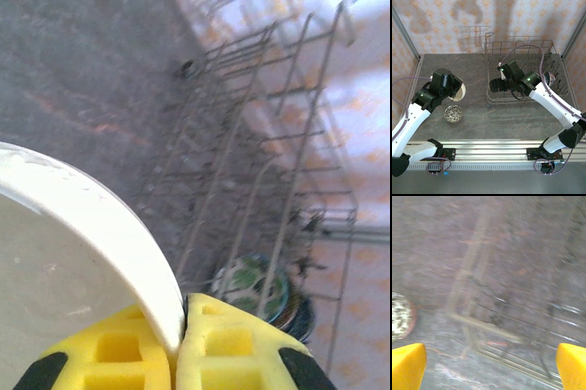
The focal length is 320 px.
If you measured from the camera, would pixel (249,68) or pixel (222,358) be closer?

pixel (222,358)

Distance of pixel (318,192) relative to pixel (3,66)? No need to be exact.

roughly 29 inches

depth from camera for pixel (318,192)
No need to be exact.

roughly 32 inches

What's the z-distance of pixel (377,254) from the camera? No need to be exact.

roughly 33 inches

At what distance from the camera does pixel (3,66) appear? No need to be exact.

roughly 12 inches

